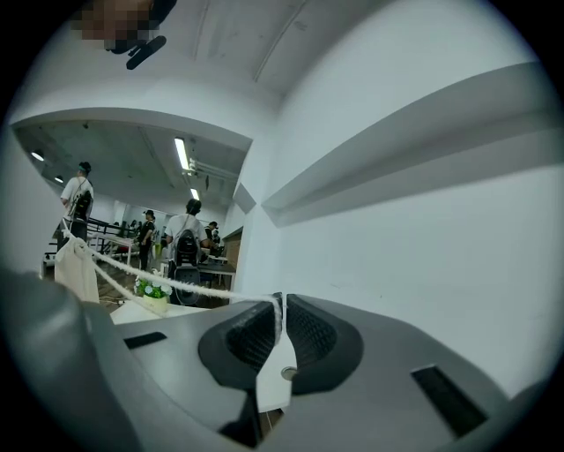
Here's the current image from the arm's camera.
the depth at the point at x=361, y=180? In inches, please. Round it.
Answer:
18 inches.
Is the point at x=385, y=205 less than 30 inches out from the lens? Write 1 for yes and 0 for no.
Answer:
1
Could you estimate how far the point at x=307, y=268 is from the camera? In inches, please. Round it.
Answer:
25 inches.
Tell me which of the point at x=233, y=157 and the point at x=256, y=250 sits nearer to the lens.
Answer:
The point at x=256, y=250.
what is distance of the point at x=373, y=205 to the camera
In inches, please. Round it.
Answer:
16 inches.
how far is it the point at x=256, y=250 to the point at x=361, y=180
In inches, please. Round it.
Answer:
30 inches.
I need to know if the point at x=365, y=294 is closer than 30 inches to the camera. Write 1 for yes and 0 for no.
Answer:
1
